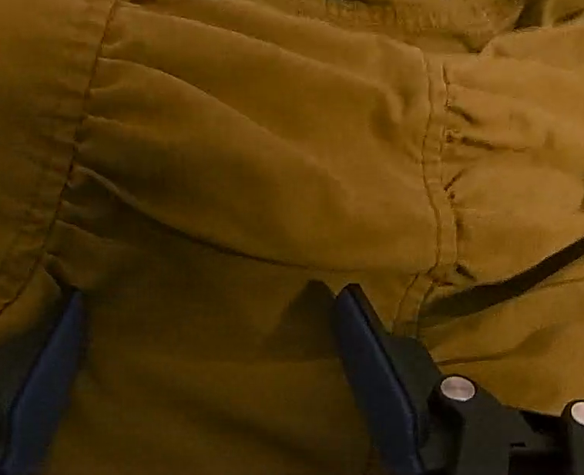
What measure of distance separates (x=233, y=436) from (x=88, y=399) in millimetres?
36

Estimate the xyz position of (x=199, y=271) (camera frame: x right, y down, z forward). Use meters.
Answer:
(-0.022, 0.008, 0.112)

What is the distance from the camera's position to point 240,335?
11.3 centimetres

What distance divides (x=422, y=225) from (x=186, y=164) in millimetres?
62

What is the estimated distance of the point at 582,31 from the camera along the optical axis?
0.611 feet

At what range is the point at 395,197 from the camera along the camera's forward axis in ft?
0.402

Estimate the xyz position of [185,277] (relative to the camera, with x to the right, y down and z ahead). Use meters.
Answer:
(-0.025, 0.010, 0.112)

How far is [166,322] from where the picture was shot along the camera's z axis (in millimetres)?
111

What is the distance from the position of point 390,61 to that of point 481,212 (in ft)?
0.164

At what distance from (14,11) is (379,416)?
0.407ft

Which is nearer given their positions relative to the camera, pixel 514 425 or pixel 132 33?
pixel 514 425

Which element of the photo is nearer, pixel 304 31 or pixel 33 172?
pixel 33 172

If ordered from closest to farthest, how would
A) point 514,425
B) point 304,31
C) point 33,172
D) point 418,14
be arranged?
point 514,425 < point 33,172 < point 304,31 < point 418,14

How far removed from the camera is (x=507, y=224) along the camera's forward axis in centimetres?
12.8

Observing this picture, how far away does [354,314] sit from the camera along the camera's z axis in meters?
0.103

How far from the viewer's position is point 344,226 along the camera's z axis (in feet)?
0.383

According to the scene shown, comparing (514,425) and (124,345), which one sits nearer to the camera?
(514,425)

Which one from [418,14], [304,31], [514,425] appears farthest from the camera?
[418,14]

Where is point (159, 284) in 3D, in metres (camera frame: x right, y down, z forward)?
(-0.031, 0.012, 0.110)

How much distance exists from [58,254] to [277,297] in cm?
5.4

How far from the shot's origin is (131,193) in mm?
106

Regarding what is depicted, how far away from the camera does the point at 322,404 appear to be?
11.2cm

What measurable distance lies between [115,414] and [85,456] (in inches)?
0.52
